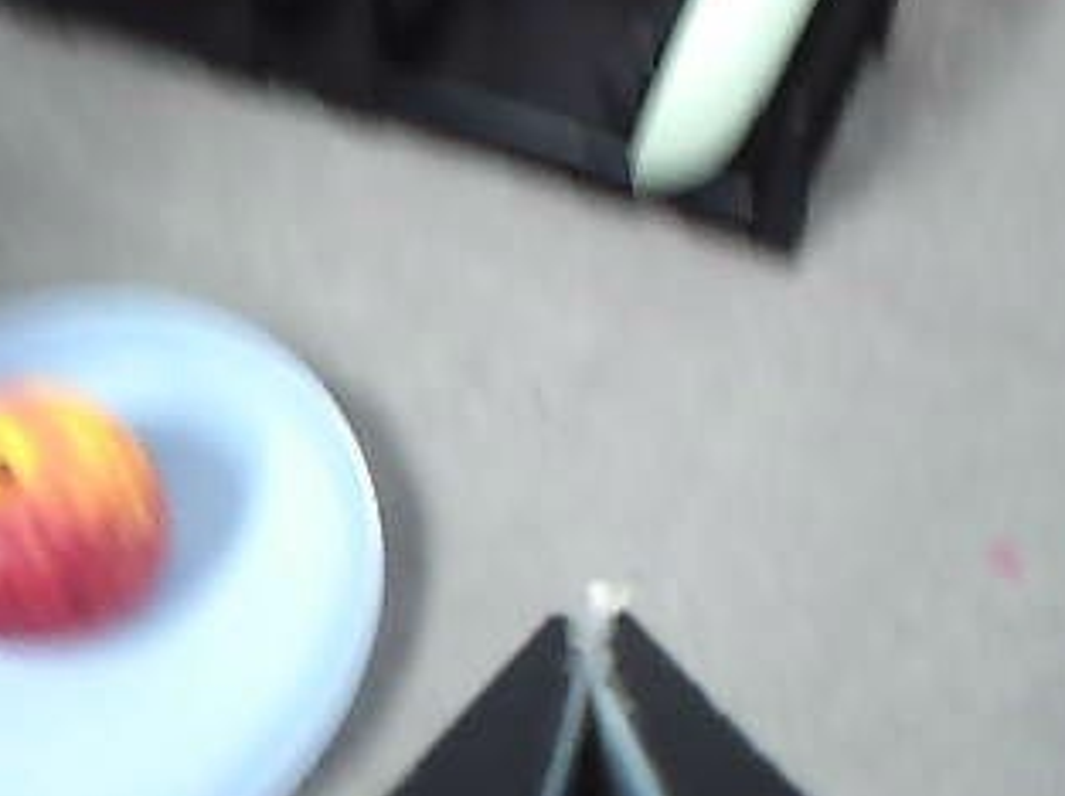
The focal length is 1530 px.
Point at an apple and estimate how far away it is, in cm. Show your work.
Location: (18, 505)
Endpoints: (25, 382), (25, 637)
Span in the image = 637 - 382 = 255 px
Actual span ≈ 7.2 cm
Depth = focal length × actual span / span in the image = 1530 × 7.2 / 255 = 43.2 cm
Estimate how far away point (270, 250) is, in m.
0.557
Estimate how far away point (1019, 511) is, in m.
0.489
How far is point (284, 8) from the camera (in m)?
0.579
